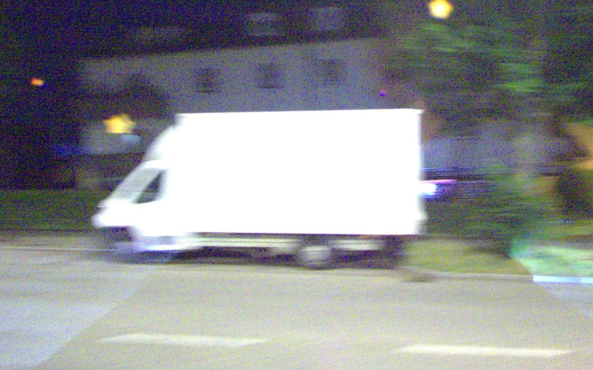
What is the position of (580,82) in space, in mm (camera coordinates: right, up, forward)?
(6071, 2102, 9980)

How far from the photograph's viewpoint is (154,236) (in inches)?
408

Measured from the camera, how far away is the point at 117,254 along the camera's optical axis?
10.5 m

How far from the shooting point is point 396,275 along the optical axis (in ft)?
28.7

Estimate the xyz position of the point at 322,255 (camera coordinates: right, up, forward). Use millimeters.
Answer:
(532, -1342, 9587)

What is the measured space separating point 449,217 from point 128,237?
8.75 m

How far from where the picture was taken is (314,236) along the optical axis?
956 centimetres

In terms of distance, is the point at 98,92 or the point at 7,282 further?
the point at 98,92

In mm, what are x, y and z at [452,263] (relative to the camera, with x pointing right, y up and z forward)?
(3059, -1476, 9234)

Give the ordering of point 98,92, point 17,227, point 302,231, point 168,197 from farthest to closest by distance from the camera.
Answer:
point 98,92 → point 17,227 → point 168,197 → point 302,231

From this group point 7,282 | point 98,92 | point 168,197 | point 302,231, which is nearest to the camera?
point 7,282

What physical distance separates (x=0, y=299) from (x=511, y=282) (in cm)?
761

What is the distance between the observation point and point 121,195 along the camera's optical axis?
1055 centimetres

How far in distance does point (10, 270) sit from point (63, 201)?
307 inches

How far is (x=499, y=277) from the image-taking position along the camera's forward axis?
8454 millimetres

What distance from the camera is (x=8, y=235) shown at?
47.9ft

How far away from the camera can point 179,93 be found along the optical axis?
82.1 feet

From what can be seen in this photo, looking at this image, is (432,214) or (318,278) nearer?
(318,278)

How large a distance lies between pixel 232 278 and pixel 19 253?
6290mm

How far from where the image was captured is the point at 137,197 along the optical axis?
1032 centimetres

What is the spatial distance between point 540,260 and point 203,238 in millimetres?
6860

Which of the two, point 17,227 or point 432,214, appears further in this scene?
point 17,227

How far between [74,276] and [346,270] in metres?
4.82
